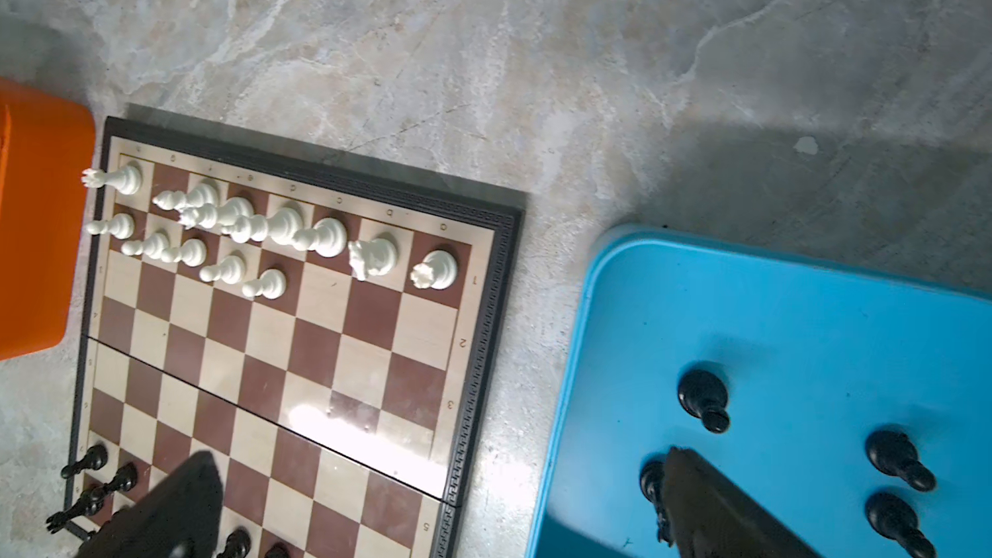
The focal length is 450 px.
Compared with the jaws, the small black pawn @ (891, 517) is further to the right in the image.
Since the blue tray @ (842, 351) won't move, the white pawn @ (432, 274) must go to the right in the image to meet it.
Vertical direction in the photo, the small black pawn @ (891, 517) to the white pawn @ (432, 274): up.
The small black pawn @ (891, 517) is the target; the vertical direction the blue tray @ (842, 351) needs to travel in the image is down.
